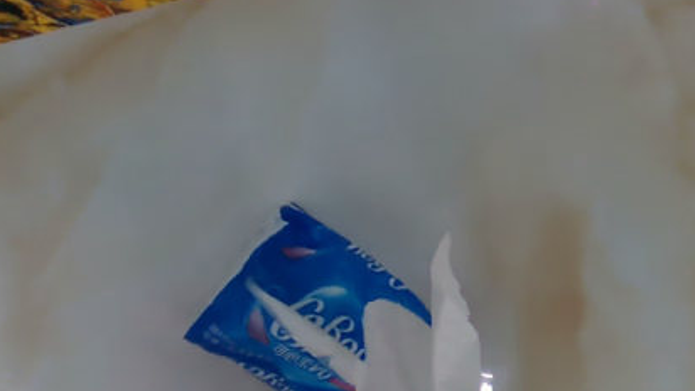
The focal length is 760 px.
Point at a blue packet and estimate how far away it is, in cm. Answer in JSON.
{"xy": [306, 267], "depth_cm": 43.4}
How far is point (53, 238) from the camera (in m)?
0.474
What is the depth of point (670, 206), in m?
0.475
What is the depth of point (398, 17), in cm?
45.9
